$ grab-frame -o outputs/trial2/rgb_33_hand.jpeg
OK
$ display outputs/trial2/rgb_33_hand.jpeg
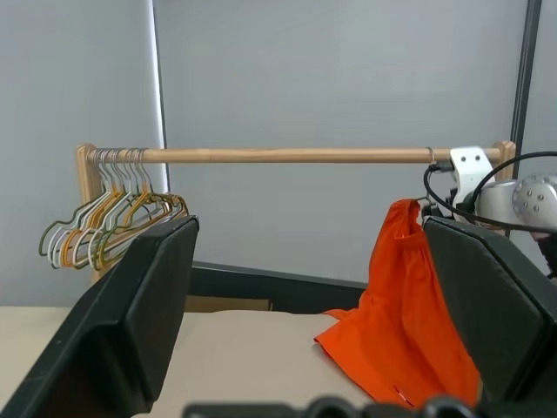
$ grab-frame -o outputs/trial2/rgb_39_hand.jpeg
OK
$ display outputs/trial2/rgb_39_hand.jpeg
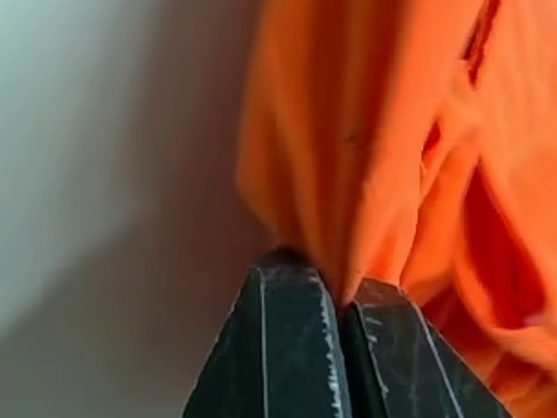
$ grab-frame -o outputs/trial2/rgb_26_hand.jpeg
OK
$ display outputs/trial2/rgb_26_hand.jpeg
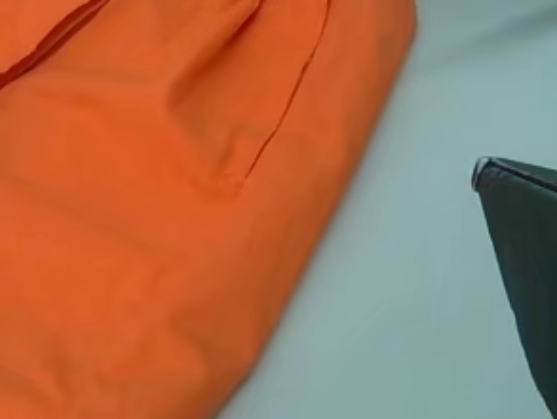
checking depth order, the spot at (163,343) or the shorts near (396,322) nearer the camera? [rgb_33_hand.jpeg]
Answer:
Closer: the spot at (163,343)
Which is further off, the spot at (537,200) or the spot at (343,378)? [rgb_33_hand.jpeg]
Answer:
Looks like the spot at (343,378).
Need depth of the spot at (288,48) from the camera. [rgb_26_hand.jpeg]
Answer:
About 13 inches.
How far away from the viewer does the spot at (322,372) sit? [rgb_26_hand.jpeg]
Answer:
9 inches or so.
